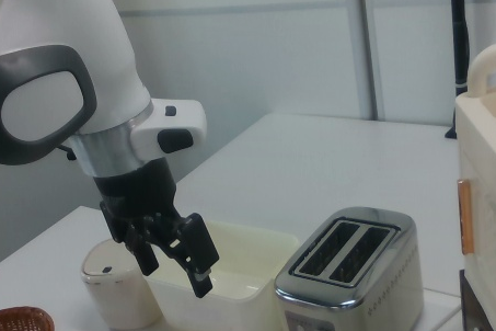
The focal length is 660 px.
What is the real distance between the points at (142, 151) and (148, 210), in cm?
6.7
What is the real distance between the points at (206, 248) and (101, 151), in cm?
14.7
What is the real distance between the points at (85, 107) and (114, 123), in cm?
4.2
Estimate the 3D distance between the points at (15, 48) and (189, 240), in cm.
23.8
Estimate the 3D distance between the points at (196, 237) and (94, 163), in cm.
12.3
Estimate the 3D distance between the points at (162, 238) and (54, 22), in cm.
24.0
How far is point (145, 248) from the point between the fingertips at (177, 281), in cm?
5.5
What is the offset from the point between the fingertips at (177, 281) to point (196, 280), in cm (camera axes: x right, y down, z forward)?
2.5, -0.4, -5.0
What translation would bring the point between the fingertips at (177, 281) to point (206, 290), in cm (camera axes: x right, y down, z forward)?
3.5, 0.8, -4.5
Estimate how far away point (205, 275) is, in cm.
70.8
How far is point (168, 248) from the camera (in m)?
0.687
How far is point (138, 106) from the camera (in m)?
0.610
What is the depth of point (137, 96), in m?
0.609
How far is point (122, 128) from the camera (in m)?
0.603
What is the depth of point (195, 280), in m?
0.707
